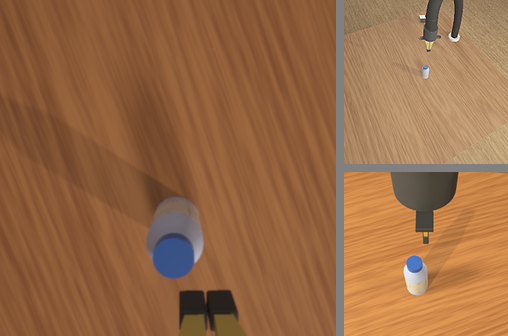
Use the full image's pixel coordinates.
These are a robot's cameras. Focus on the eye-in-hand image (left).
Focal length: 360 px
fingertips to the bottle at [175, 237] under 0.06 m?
No.
